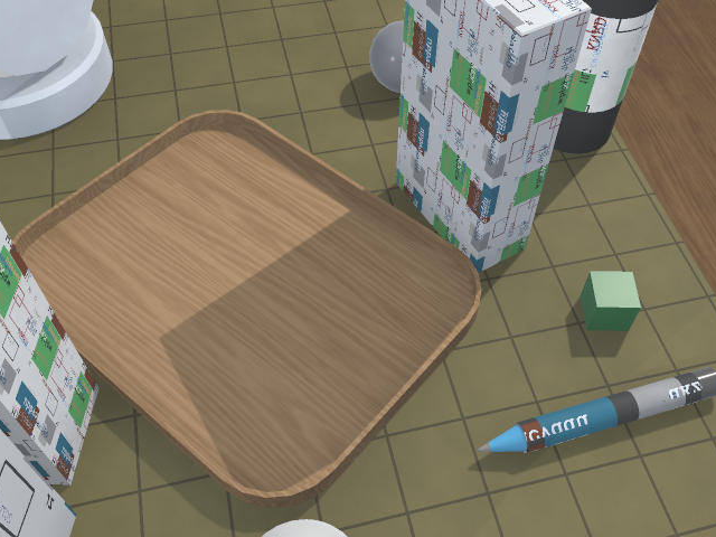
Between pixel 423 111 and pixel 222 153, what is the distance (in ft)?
0.54

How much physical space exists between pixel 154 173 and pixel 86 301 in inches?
4.26

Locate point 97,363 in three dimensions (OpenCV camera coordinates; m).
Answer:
(-0.144, 0.053, 0.435)

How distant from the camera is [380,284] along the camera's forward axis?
481 millimetres

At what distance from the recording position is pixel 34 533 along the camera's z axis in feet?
1.16

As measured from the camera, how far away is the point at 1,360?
0.33 metres

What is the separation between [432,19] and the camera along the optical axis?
40.1 centimetres

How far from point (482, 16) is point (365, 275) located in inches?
7.24

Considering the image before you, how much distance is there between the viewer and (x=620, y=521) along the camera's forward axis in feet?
1.29

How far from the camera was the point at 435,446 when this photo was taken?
0.42 meters

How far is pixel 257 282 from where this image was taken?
1.582 ft

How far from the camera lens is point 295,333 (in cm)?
46.0

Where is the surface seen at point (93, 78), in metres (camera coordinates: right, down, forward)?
(-0.191, -0.137, 0.568)

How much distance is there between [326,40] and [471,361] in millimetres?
313

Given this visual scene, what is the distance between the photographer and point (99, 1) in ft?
2.16

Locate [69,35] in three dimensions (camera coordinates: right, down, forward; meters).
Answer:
(-0.199, -0.162, 0.544)

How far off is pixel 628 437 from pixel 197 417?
0.24 meters
